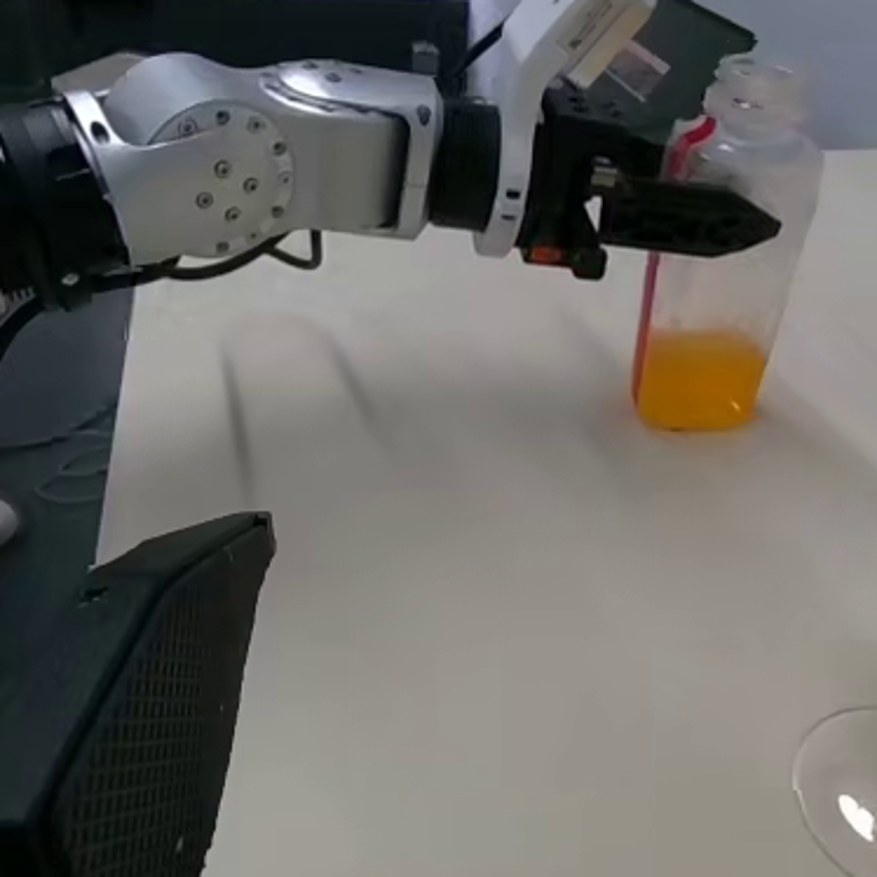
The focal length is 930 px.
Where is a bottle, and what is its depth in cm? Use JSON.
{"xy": [714, 310], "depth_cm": 39.0}
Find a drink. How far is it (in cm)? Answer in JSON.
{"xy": [702, 376], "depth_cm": 40.8}
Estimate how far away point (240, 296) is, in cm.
50.5
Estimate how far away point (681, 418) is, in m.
0.419
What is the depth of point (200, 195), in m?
0.322
